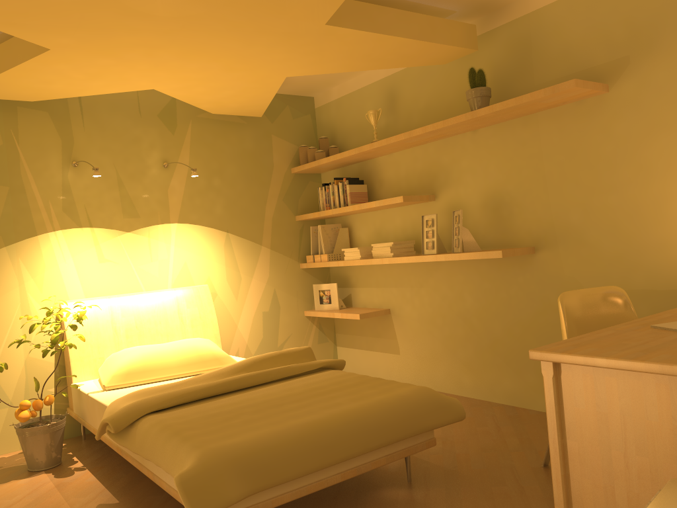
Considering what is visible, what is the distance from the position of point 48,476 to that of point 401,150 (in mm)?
2999

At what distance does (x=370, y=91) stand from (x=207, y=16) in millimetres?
2043

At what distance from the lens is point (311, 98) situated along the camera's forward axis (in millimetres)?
5071

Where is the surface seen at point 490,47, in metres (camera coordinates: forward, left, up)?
(3.55, -0.92, 1.25)

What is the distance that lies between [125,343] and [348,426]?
7.15 ft

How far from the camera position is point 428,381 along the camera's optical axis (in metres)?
4.22

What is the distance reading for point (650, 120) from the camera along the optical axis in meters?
2.83

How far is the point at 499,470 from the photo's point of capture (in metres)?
2.65

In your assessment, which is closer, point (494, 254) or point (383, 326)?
point (494, 254)

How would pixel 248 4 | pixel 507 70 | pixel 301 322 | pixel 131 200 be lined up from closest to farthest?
1. pixel 248 4
2. pixel 507 70
3. pixel 131 200
4. pixel 301 322

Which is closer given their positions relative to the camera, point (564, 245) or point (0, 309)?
point (564, 245)

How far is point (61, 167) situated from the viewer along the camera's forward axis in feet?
12.7

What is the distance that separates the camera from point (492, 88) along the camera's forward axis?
3565mm

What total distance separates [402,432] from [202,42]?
6.84 feet

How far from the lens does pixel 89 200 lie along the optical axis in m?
3.96

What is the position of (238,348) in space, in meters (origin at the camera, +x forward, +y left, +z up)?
(4.56, 0.77, -0.74)

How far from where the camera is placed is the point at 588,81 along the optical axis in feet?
9.45

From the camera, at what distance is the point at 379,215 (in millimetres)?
4506

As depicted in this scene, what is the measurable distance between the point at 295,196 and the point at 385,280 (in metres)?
1.08

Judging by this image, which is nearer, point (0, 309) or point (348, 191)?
point (0, 309)

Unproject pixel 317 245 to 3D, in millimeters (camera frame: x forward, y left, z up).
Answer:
(4867, 173, 69)

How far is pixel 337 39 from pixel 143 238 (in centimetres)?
203

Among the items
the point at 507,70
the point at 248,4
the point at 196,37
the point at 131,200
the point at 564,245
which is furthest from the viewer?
the point at 131,200
